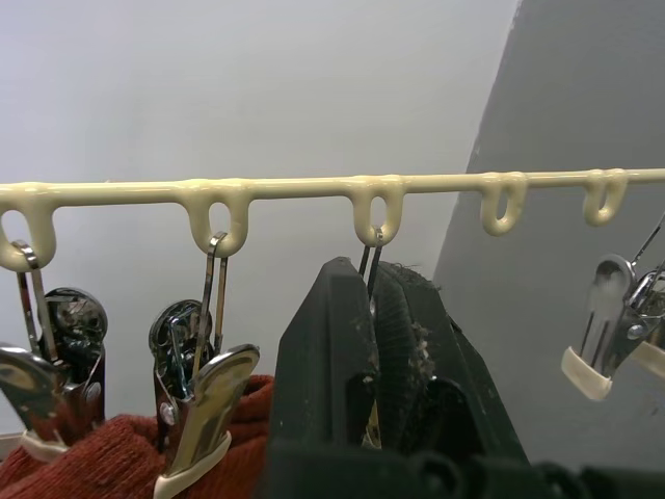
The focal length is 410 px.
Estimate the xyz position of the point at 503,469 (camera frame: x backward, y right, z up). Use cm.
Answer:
(-4.9, 2.1, -2.7)

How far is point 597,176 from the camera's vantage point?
6.08 inches

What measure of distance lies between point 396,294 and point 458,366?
0.063ft

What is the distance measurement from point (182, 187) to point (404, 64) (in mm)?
623

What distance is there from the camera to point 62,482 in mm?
103

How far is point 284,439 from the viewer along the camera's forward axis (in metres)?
0.057

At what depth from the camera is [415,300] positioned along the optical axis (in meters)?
0.077

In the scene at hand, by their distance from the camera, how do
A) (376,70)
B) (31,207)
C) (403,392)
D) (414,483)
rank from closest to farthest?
(414,483) < (403,392) < (31,207) < (376,70)

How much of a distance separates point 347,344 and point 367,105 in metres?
0.646

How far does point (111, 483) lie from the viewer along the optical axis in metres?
0.106

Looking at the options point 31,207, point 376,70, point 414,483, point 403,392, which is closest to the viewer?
point 414,483

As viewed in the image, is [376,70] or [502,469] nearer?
[502,469]

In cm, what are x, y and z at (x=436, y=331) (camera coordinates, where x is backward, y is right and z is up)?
(-7.1, 1.8, -1.4)

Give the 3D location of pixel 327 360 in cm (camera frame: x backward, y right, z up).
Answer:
(-6.4, -0.1, -1.7)

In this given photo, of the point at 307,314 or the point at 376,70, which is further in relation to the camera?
the point at 376,70

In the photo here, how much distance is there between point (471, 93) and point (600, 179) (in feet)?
1.943

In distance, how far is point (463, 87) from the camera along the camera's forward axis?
0.675 metres

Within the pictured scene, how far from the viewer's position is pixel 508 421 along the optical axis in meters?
0.063

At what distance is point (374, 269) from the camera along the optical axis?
0.322 feet

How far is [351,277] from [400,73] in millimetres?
640

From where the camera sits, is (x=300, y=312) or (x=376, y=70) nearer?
(x=300, y=312)

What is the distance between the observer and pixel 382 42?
2.024ft
